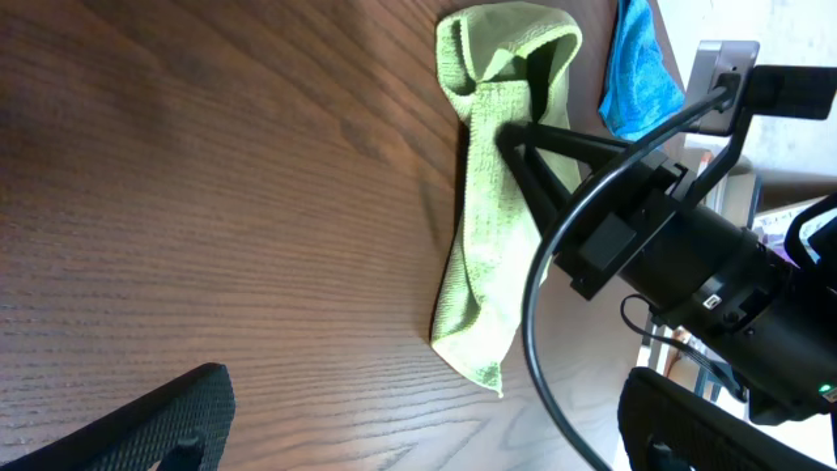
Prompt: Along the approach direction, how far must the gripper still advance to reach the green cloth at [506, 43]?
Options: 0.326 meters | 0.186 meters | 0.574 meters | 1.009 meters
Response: 0.186 meters

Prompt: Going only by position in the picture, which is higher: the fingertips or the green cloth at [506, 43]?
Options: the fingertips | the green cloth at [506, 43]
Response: the green cloth at [506, 43]

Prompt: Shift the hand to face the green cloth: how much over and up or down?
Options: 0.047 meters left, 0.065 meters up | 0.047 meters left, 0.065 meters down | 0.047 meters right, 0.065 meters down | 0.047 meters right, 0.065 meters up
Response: 0.047 meters right, 0.065 meters up

